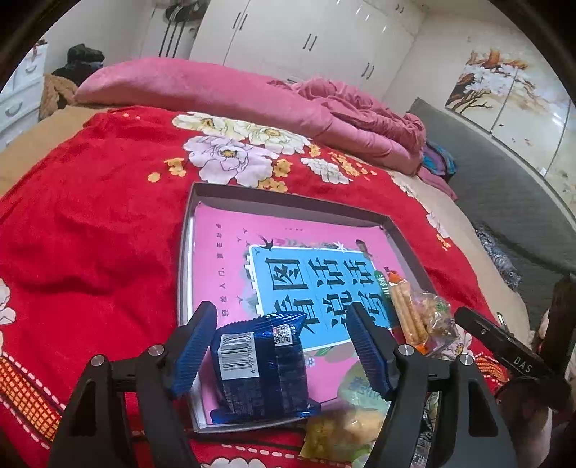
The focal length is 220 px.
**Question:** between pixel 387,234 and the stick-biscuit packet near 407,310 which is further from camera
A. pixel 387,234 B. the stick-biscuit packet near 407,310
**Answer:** A

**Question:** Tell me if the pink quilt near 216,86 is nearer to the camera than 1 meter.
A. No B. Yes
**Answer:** B

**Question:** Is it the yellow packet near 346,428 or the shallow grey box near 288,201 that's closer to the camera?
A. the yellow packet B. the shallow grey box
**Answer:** A

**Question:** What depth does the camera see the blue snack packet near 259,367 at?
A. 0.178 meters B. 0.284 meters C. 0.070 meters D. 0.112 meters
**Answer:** D

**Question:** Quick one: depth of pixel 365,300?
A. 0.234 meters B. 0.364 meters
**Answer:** A

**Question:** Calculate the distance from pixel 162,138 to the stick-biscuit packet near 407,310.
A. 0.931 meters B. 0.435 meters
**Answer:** B

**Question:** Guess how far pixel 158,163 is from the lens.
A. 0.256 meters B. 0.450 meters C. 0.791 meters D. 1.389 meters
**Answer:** A

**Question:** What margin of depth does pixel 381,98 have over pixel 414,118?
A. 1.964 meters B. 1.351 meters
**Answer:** B

